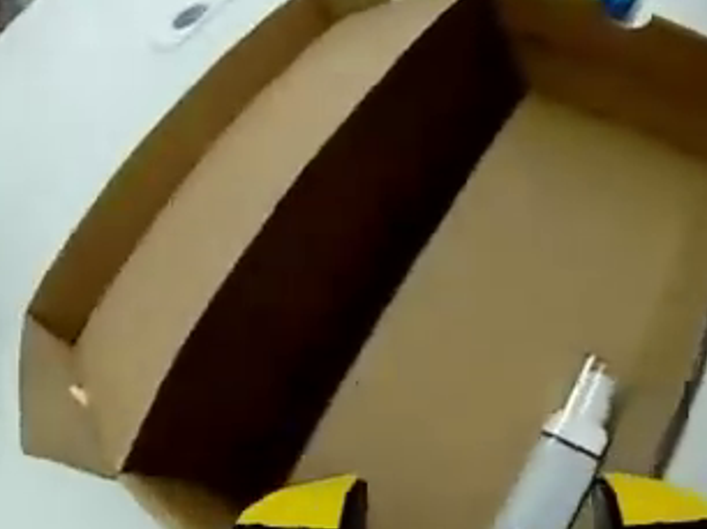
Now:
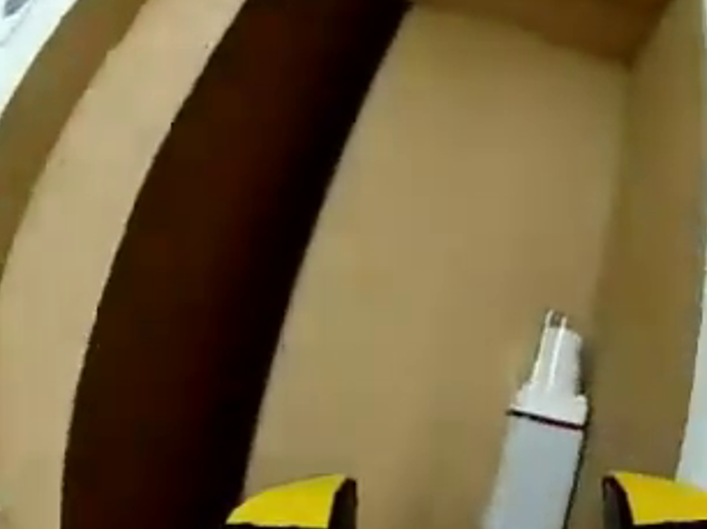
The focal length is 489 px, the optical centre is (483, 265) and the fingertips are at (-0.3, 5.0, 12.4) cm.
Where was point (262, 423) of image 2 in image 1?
[332, 406]
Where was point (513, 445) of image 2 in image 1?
[536, 460]
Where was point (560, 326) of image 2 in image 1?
[598, 371]
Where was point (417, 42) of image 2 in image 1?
[527, 122]
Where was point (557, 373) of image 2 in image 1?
[589, 408]
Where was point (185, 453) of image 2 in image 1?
[263, 406]
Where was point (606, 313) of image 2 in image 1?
[642, 367]
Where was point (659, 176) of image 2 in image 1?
[702, 252]
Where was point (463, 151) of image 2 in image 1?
[549, 218]
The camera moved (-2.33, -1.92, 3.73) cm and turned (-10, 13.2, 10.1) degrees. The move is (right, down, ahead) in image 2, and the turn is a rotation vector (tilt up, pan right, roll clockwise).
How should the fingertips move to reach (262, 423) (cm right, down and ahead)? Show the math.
Match in image 1: (332, 406)
Lens distortion: too large to triangulate
Depth by eye ≈ 17.7 cm
Right of the camera ≈ -9.0 cm
Down from the camera ≈ 6.4 cm
Offset = (right, down, depth) − fingertips = (-9.0, 6.4, 17.7) − (-0.3, 5.0, 12.4) = (-8.7, 1.4, 5.3) cm
Would closing now pinch that exact spot? no
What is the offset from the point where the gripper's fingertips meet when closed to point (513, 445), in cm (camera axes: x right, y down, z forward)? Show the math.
Match in image 1: (536, 460)
Lens distortion: small
With the camera's turn undone = (536, 460) rotated by (10, -13.2, -10.1) degrees = (448, 364)
Disparity in y = 364 − 445 = -81 px
Pixels from centre = 364 − 265 = 99 px
Depth = (focal length × move down − pixels from centre × move ahead) / disparity = (489 × (-1.92) − 99 × 3.73) / (-81) = (-938.88 − 369.27) / (-81) = -1308.15 / (-81) = 16.2 cm
Right of the camera ≈ 1.0 cm
Down from the camera ≈ 6.3 cm
Offset = (right, down, depth) − fingertips = (1.0, 6.3, 16.2) − (-0.3, 5.0, 12.4) = (1.3, 1.3, 3.8) cm
Would closing now pinch that exact spot? no
